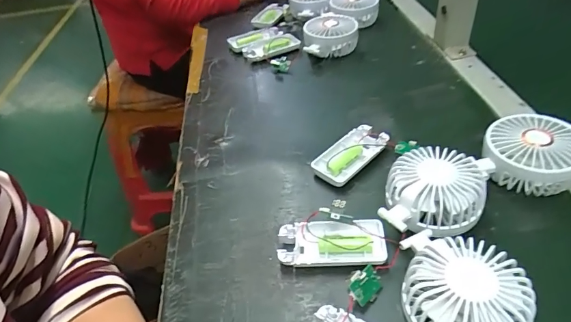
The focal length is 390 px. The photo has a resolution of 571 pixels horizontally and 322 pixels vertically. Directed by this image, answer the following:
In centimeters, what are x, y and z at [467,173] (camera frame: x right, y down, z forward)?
(16.7, 1.2, 35.7)

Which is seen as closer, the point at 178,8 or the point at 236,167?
the point at 236,167

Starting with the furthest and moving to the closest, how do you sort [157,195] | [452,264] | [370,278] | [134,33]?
[157,195] → [134,33] → [370,278] → [452,264]

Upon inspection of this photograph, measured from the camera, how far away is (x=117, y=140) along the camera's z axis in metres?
1.061

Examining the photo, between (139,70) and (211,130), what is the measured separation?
0.498 m

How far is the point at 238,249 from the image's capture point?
0.376 m

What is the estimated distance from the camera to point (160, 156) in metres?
1.450

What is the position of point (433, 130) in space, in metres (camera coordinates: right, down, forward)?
(0.184, -0.037, 0.484)

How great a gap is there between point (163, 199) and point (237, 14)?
61.0cm

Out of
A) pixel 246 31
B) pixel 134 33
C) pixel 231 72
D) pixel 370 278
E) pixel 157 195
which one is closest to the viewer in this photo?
pixel 370 278

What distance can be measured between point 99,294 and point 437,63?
546 mm

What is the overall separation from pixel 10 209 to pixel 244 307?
185 mm

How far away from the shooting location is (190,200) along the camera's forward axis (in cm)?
43.3

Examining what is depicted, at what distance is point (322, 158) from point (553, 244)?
0.229 meters

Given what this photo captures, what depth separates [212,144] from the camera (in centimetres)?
49.4

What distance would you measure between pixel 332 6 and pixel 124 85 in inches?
21.57

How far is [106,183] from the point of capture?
44.97 inches

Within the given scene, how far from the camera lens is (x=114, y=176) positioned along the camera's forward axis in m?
1.130

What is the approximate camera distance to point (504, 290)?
268 millimetres

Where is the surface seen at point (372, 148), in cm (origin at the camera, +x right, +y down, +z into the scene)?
(10.0, -1.5, 44.8)

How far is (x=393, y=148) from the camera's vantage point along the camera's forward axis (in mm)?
443

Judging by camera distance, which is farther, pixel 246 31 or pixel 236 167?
pixel 246 31
